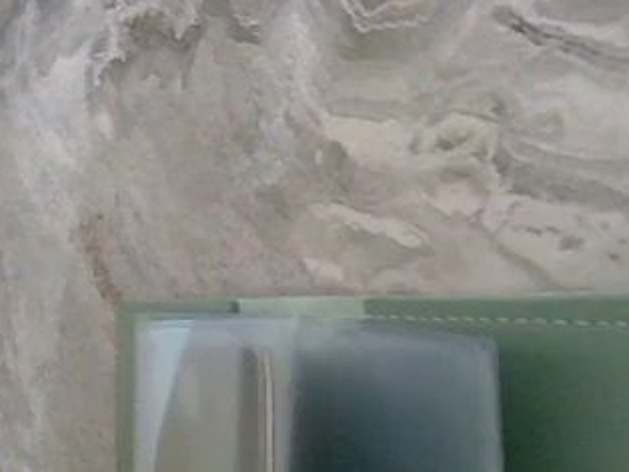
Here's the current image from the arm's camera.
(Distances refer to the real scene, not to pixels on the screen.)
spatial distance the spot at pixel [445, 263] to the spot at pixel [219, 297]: 7.4 centimetres
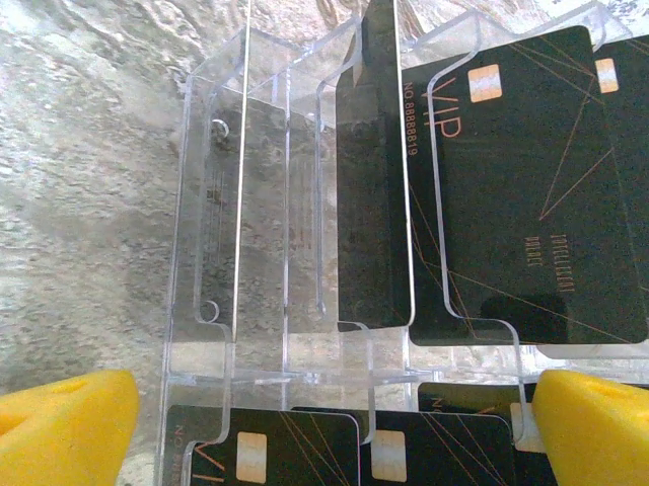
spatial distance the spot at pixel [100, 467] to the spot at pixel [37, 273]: 5.0 centimetres
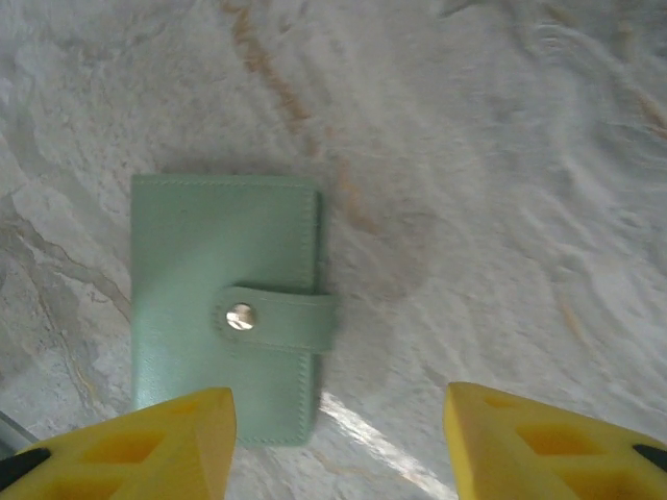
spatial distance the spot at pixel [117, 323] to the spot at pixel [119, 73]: 10.9 centimetres
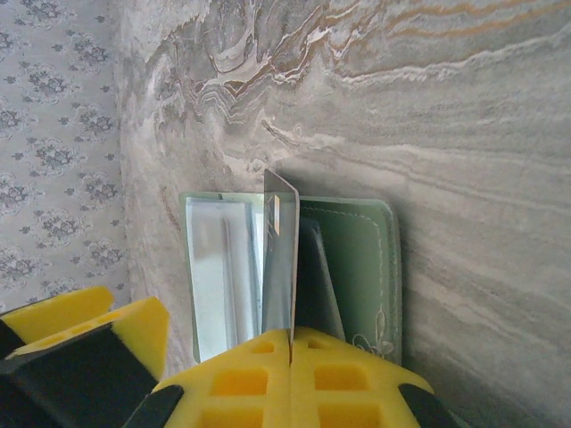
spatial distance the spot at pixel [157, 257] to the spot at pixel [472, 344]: 32.0 centimetres
